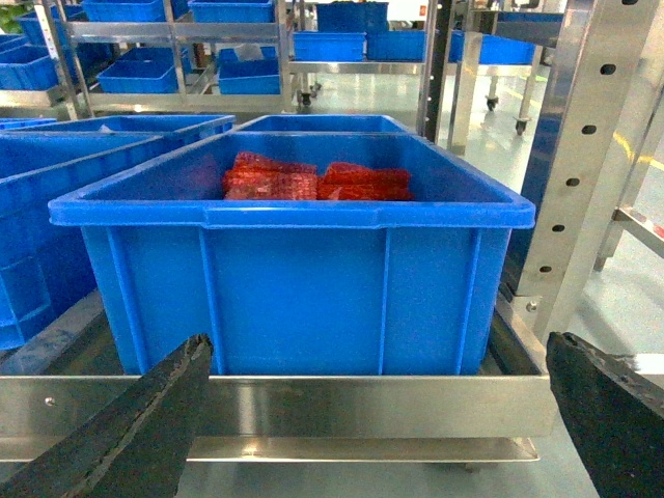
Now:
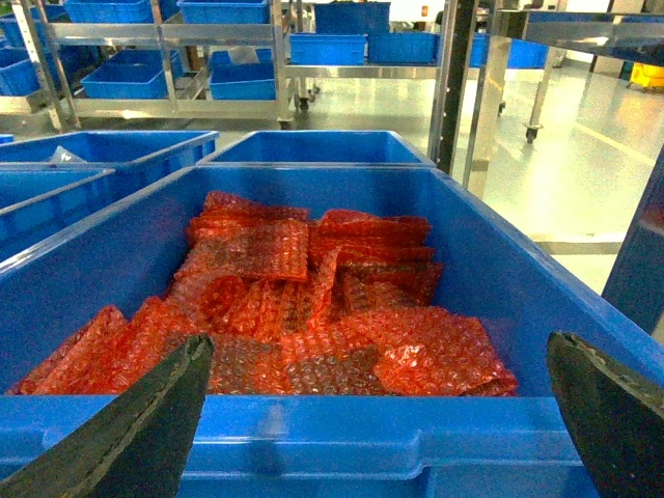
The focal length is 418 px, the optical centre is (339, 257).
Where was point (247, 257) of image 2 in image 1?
[271, 195]
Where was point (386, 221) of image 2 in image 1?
[376, 171]
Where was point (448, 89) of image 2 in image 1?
[432, 76]
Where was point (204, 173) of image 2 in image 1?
[234, 139]
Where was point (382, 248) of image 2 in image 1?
[373, 191]
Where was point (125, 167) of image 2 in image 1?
[168, 135]
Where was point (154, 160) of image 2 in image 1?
[189, 132]
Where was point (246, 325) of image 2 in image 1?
hidden
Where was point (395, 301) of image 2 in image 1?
hidden
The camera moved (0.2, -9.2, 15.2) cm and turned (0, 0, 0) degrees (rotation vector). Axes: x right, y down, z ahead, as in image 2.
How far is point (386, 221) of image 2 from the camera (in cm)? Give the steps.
In image 1: (376, 171)
Lens distortion: small
Without the rotation = (376, 171) rotated by (0, 0, 0) degrees = (376, 171)
Shift in y = 171 − 221 = -50 px
Pixels from centre = 171 − 257 = -86 px
Depth = (focal length × move down − pixels from centre × move ahead) ÷ shift = (418 × (-9.2) − (-86) × 15.2) ÷ (-50) = (-3845.6 − (-1307.2)) ÷ (-50) = -2538.4 ÷ (-50) = 50.8 cm
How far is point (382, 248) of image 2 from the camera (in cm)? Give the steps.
In image 1: (373, 191)
Lens distortion: small
Without the rotation = (373, 191) rotated by (0, 0, 0) degrees = (373, 191)
Shift in y = 191 − 248 = -57 px
Pixels from centre = 191 − 257 = -66 px
Depth = (focal length × move down − pixels from centre × move ahead) ÷ shift = (418 × (-9.2) − (-66) × 15.2) ÷ (-57) = (-3845.6 − (-1003.2)) ÷ (-57) = -2842.4 ÷ (-57) = 49.9 cm
